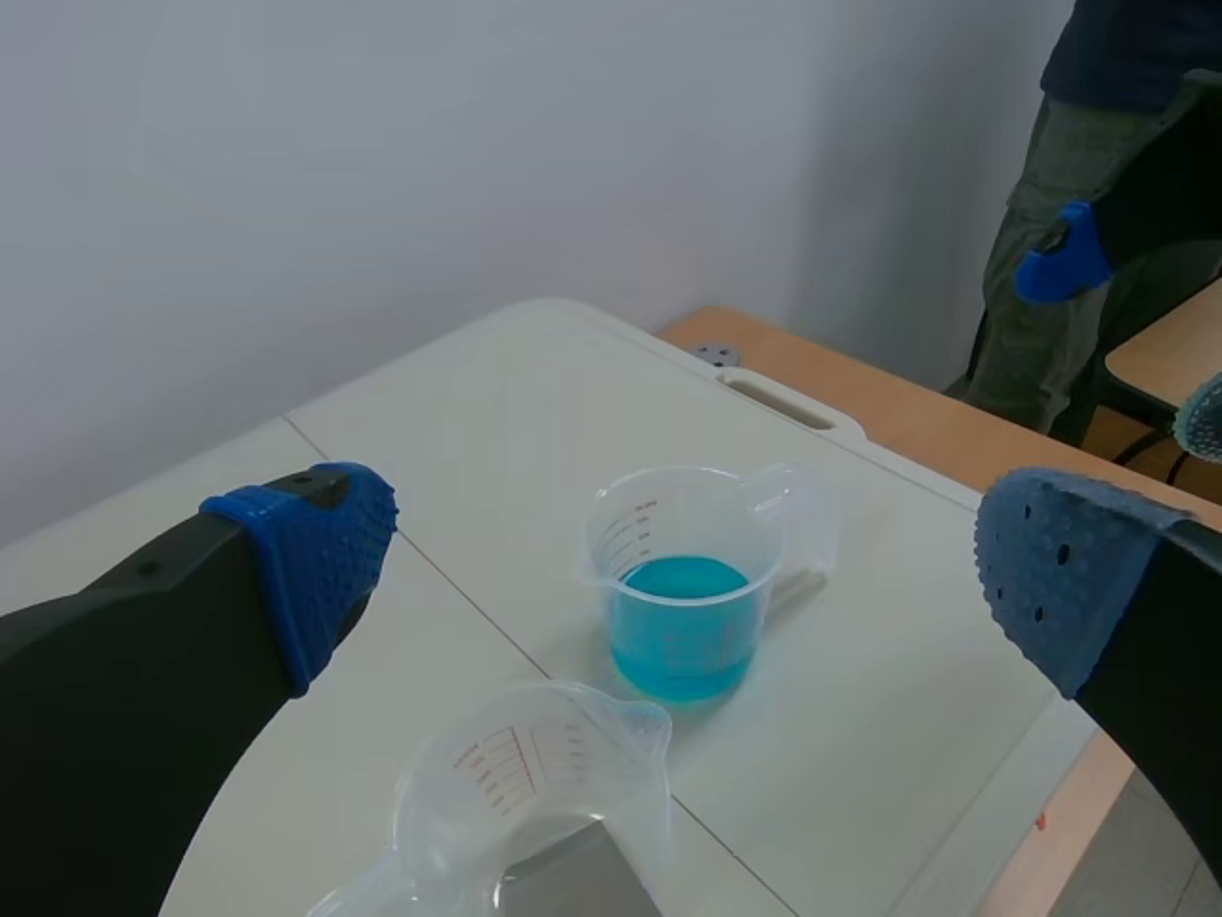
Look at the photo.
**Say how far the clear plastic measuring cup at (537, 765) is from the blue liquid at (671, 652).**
Somewhere around 3.0 inches.

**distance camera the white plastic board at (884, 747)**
It's roughly 13.6 inches from the lens.

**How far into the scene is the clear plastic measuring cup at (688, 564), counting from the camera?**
It's roughly 15.9 inches from the lens.

